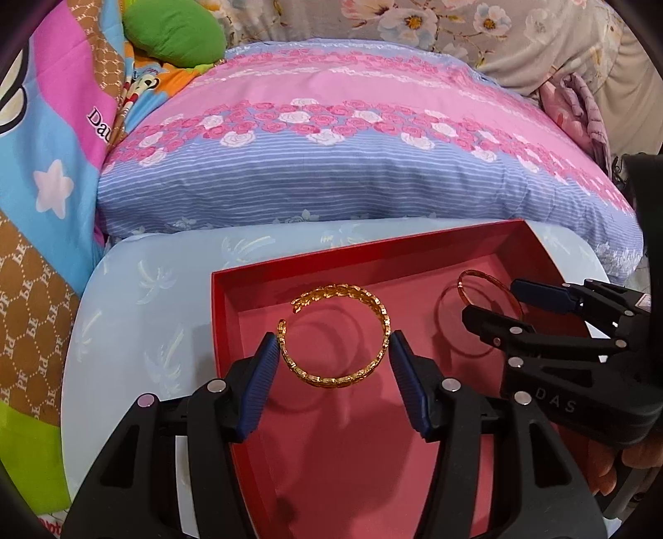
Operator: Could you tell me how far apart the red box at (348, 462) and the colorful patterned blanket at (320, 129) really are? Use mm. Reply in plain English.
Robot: 292 mm or so.
